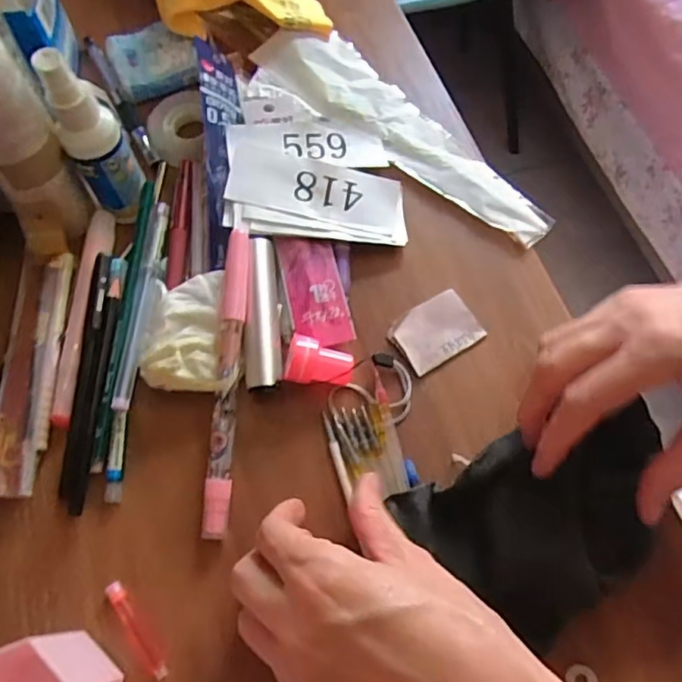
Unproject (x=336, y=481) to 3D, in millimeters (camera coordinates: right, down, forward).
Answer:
(-2, 78, 316)

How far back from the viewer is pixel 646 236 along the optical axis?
111.0 cm

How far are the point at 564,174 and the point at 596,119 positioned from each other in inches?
11.69

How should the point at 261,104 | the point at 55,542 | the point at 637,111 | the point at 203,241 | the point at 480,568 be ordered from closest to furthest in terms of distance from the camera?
the point at 480,568 < the point at 55,542 < the point at 203,241 < the point at 261,104 < the point at 637,111

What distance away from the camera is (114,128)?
13.10 inches

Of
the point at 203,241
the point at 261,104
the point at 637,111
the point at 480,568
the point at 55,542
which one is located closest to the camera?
the point at 480,568

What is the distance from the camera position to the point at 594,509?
28.4 cm

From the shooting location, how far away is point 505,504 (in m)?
0.287

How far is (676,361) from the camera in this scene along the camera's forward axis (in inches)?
9.82

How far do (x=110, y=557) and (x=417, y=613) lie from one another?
179 mm

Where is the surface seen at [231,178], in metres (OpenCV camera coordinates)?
(-0.069, -0.102, 0.359)

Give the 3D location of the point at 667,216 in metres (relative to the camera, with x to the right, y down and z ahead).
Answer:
(0.591, -0.226, 1.038)

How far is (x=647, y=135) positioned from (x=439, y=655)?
1064 millimetres

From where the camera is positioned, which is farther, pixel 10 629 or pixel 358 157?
pixel 358 157

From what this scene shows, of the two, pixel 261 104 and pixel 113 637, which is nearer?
pixel 113 637

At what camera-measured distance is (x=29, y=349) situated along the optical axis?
0.330 meters

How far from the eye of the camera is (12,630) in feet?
0.972

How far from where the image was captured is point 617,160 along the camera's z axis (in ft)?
3.675

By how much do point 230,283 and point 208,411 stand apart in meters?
0.076

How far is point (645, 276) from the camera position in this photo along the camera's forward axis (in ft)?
4.508

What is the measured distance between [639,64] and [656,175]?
19.1 centimetres

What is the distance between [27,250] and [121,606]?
0.221 m

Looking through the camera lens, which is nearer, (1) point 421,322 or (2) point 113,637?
(2) point 113,637
